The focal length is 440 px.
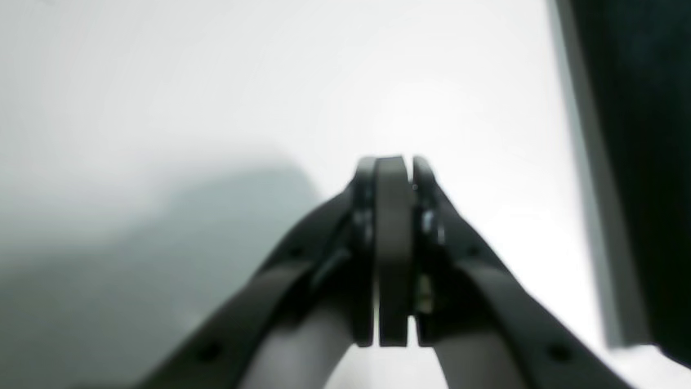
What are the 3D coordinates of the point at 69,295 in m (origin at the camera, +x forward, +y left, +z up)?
(0.150, 0.087, -0.032)

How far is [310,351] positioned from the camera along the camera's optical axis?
0.084 metres

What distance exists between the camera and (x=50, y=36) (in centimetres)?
16.8

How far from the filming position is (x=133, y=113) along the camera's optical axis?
16.3cm

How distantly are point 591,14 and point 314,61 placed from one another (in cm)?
11.2

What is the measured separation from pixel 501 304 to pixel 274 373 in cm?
3.7

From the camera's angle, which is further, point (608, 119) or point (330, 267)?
point (608, 119)

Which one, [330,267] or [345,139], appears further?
[345,139]

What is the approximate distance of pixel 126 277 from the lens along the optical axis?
15.1 cm

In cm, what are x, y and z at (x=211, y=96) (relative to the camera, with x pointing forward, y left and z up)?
(16.4, 4.7, 3.5)

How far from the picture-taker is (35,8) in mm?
171

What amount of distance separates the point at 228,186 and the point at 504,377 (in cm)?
11.7

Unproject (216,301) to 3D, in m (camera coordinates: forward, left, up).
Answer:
(0.149, 0.041, -0.035)

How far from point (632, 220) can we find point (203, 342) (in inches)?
6.08

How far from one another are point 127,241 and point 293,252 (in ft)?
0.294

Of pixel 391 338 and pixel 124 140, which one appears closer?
pixel 391 338

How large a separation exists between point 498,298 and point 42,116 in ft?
0.537

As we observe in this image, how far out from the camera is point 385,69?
16.5 cm

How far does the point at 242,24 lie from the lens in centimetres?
16.9

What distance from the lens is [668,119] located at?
16.0cm

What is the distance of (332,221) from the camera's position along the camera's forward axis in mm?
96
